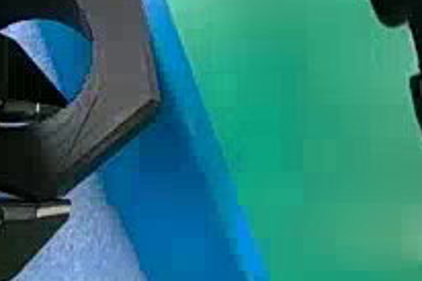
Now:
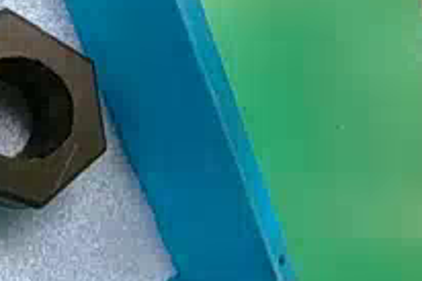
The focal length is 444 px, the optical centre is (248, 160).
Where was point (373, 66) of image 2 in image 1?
[359, 89]
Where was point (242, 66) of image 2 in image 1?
[227, 94]
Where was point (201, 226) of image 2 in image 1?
[185, 262]
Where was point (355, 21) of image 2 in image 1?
[340, 45]
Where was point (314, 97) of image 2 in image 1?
[300, 122]
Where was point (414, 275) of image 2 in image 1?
out of view
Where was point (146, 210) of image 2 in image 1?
[128, 245]
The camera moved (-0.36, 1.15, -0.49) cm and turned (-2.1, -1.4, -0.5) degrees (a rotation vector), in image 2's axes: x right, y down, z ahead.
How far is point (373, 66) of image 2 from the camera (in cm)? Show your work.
Same point in image 1: (359, 89)
Lens distortion: small
Corrected for the turn = (359, 89) rotated by (2.1, 1.4, 0.5) degrees = (372, 73)
Disparity in y = 73 - 66 = 7 px, too small to triangulate
Depth ≈ 66.9 cm
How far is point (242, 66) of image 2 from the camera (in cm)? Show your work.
Same point in image 1: (227, 94)
Lens distortion: small
Corrected for the turn = (227, 94) rotated by (2.1, 1.4, 0.5) degrees = (238, 77)
Disparity in y = 77 - 66 = 11 px
Pixels from centre = 77 - 160 = -83 px
Depth = (focal length × move down - pixels from centre × move ahead) / disparity = (444 × 1.15 - (-83) × (-0.49)) / 11 = (510.6 - 40.67) / 11 = 469.93 / 11 = 42.7 cm
